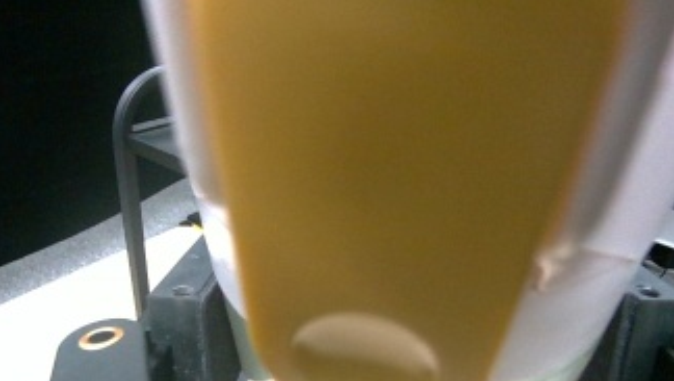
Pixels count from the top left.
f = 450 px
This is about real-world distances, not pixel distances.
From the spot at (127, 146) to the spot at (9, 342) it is 30.0 centimetres.
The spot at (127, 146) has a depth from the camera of 35.2 centimetres.
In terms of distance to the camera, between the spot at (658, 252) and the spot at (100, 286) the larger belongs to the spot at (658, 252).
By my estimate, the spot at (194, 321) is 6.9 centimetres from the camera.
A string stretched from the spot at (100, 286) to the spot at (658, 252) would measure 243.4 centimetres.
